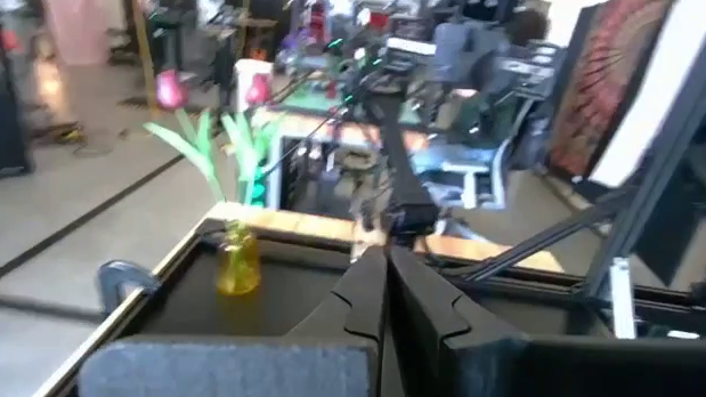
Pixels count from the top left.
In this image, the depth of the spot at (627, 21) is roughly 273.3cm.
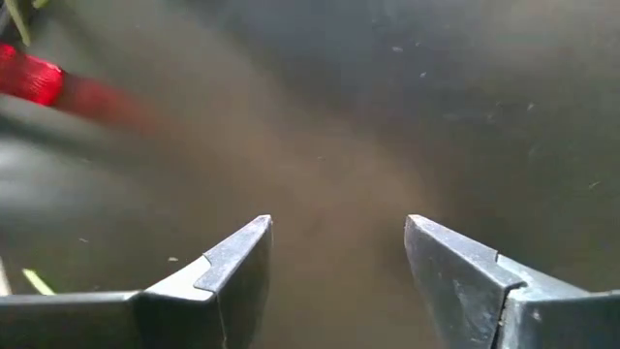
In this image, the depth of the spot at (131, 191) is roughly 29.3cm.
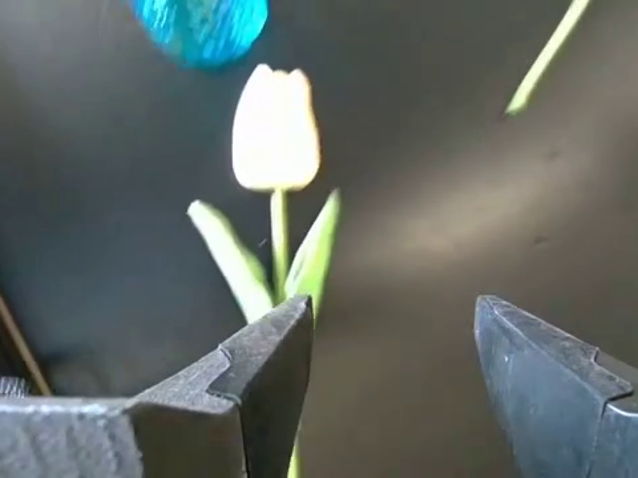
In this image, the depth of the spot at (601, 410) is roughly 5.6cm.
